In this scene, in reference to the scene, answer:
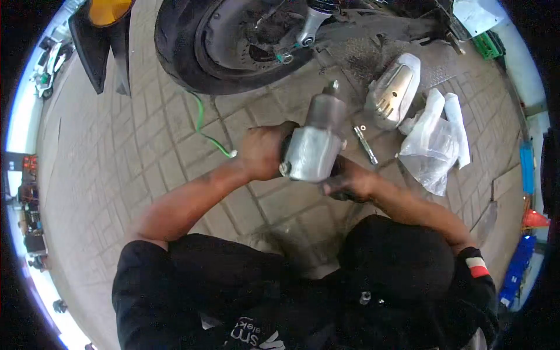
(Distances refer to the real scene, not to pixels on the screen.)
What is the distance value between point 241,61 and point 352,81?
1.479 feet

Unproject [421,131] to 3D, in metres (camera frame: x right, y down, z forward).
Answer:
(0.501, -0.147, 0.482)

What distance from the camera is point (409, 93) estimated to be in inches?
20.17

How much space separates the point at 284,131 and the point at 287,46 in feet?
0.61

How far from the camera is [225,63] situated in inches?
13.69

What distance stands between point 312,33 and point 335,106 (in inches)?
5.82

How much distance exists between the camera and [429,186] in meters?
0.53

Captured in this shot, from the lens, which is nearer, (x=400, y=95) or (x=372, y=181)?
(x=372, y=181)

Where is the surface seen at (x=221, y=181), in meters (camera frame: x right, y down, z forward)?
(-0.093, 0.012, 0.269)

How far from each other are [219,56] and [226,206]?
476mm

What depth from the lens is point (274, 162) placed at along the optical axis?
0.29 meters

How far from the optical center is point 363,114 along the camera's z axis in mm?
596

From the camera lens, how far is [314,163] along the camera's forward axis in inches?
10.06

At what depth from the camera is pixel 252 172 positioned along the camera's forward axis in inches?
11.12

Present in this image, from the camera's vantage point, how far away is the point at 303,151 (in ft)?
0.86

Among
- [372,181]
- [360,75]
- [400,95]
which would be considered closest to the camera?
[372,181]

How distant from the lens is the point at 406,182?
0.56 meters

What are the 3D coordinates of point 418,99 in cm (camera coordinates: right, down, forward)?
(60.2, -32.3, 56.3)

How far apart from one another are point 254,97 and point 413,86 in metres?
0.66

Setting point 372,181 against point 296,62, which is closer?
point 372,181

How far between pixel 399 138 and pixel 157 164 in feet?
3.25

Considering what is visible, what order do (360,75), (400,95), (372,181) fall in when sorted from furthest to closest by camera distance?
(360,75)
(400,95)
(372,181)
